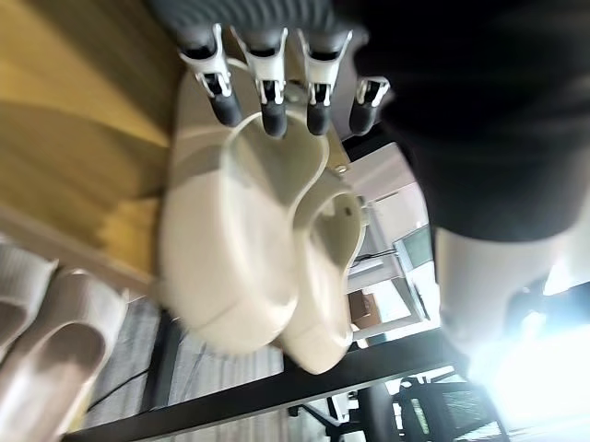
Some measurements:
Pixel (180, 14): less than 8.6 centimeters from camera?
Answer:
Yes.
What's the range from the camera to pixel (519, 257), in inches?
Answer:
2.7 inches.
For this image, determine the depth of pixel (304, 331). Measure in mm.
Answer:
174 millimeters.
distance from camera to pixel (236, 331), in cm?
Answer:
12.2 centimeters.
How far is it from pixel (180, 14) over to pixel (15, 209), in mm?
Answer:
71 millimeters.
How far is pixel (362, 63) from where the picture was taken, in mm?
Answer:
63 millimeters.
